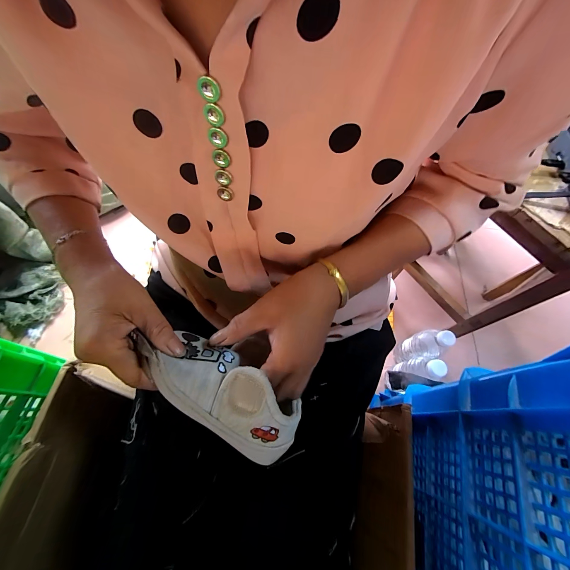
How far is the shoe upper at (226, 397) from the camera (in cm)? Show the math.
Opposite edges: (132, 330), (292, 442)
Real span ≈ 16.5 cm
Apparent span = sqrt((292 - 132)^2 + (442 - 330)^2) = 195 px
Focal length ≈ 270 px
Depth = focal length * real span / apparent span = 270 * 16.5 / 195 = 22.8 cm
